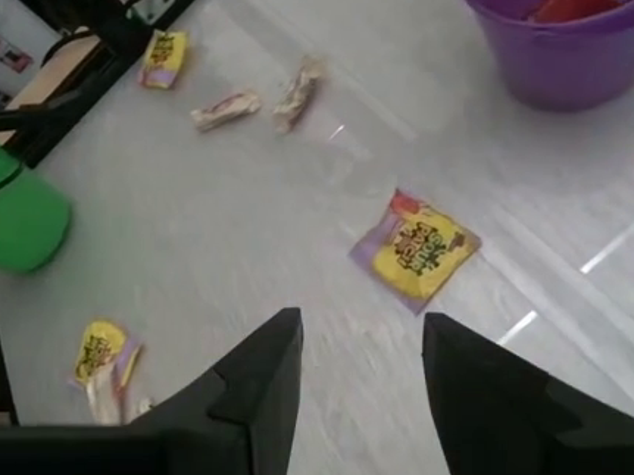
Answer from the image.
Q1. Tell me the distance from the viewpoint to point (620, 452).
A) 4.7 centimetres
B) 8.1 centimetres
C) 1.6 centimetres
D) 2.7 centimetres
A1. A)

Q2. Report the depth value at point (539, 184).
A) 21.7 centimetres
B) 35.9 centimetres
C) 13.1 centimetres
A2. B)

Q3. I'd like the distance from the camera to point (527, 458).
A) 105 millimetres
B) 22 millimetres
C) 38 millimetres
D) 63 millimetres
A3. D)

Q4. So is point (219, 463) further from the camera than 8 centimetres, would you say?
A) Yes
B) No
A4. B)

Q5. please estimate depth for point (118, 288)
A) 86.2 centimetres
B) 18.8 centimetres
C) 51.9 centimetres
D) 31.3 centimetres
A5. C)

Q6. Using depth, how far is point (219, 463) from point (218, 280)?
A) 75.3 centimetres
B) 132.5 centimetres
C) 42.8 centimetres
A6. C)

